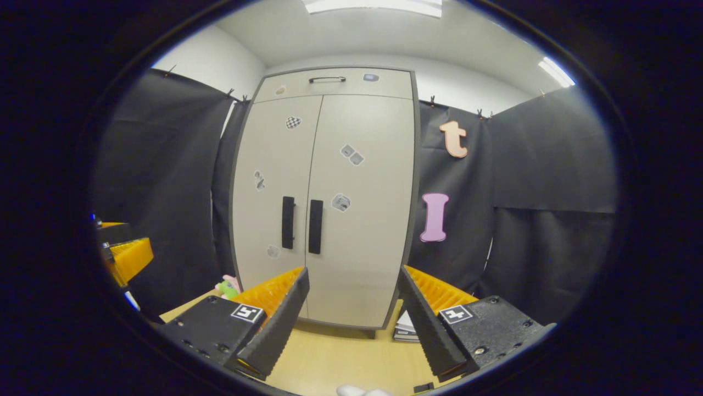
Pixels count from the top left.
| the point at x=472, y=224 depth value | 89.7 centimetres |
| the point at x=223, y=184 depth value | 91.5 centimetres |
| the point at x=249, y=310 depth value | 6.5 centimetres |
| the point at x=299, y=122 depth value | 42.9 centimetres |
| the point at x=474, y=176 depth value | 90.0 centimetres |
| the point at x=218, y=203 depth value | 91.6 centimetres |
